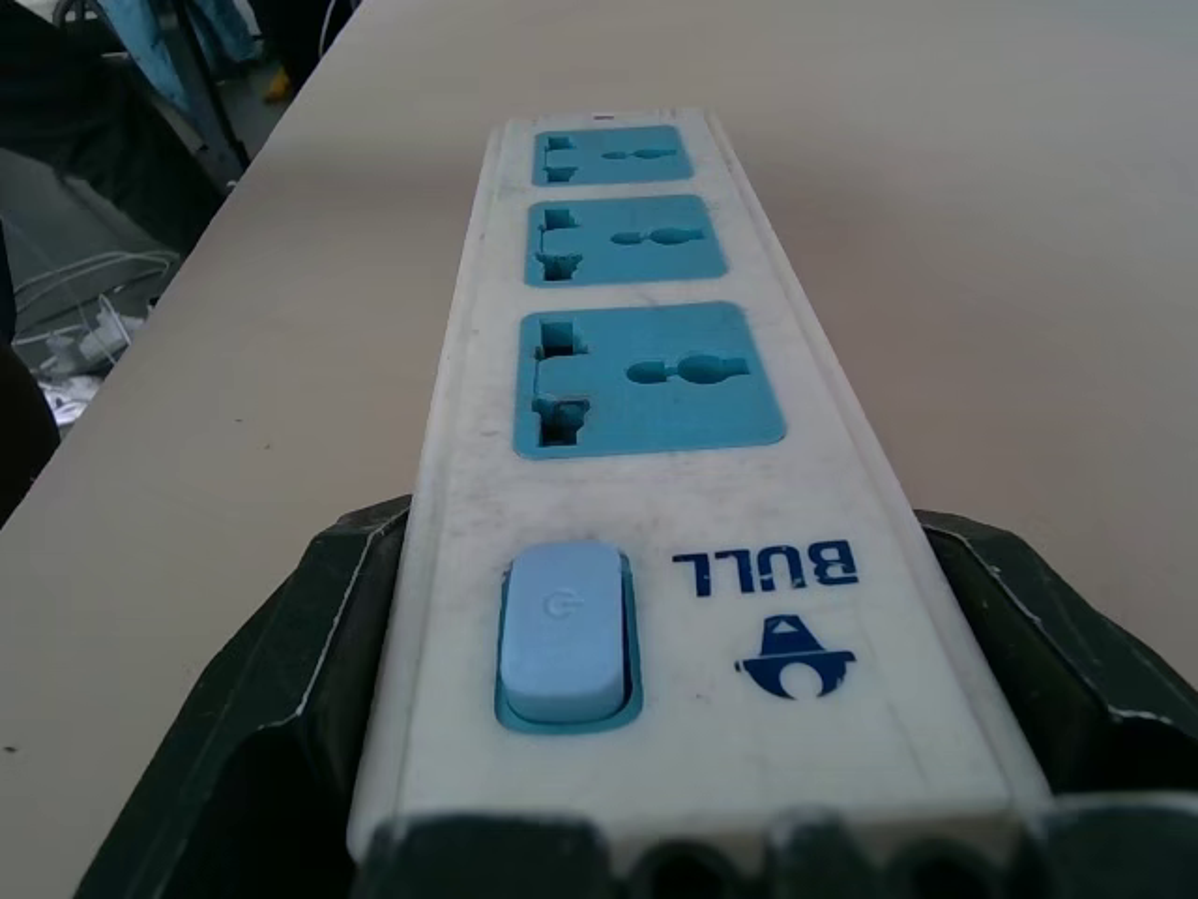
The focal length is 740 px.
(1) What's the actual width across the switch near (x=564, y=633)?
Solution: 1.1 cm.
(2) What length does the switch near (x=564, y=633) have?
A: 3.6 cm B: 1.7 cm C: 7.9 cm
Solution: B: 1.7 cm
